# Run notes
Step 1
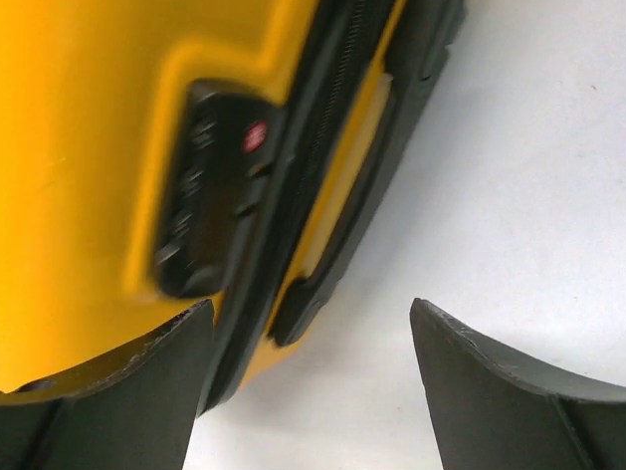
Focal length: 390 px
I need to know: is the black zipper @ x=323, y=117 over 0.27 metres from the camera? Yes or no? no
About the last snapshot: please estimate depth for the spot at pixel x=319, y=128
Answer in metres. 0.155
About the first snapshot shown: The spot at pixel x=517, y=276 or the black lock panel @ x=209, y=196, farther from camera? spot at pixel x=517, y=276
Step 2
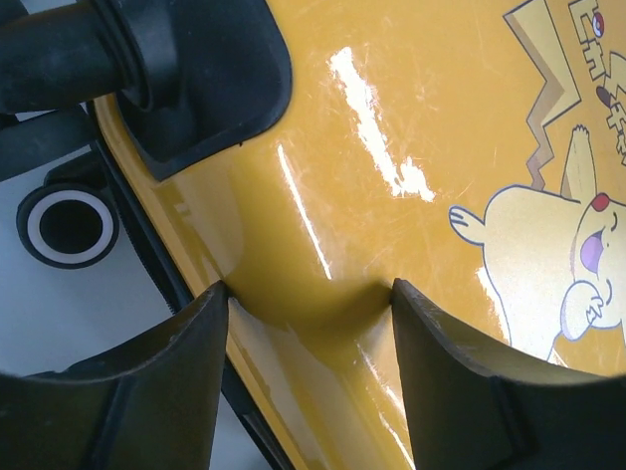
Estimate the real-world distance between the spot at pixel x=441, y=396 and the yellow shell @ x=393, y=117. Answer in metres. 0.100
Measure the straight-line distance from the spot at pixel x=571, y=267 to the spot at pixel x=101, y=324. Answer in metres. 0.312
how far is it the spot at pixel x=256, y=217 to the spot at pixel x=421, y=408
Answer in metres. 0.075
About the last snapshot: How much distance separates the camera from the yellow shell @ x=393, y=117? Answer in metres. 0.147
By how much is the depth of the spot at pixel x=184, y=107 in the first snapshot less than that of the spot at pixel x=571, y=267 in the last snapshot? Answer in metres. 0.091
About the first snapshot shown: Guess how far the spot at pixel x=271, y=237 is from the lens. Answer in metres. 0.166
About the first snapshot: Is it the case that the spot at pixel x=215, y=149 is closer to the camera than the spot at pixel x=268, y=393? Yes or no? yes
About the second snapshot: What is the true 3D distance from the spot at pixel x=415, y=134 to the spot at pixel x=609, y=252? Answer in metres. 0.174
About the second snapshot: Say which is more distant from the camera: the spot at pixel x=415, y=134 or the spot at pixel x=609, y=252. spot at pixel x=609, y=252
